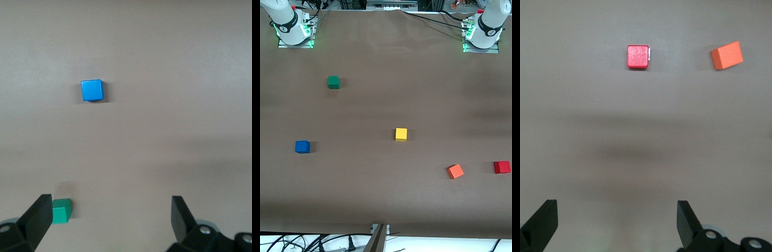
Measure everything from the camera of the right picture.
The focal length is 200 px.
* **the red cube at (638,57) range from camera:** 484 mm
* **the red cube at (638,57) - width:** 55 mm
